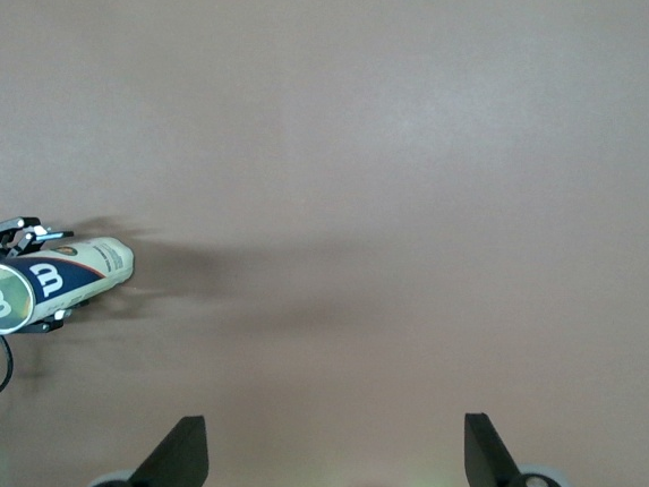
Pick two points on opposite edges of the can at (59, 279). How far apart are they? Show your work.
Real size ≈ 7.2 cm
Edges: (47, 249), (71, 306)
Size in pixels = sqrt((71 - 47)^2 + (306 - 249)^2) = 62 px
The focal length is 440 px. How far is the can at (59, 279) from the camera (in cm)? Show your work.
Distance from the camera = focal length * real size / size in pixels = 440 * 7.2 / 62 = 51.1 cm
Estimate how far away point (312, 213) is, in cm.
62.9
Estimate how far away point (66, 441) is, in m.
0.72
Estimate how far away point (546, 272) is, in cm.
63.6
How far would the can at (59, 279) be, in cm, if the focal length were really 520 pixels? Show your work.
Distance from the camera = focal length * real size / size in pixels = 520 * 7.2 / 62 = 60.4 cm
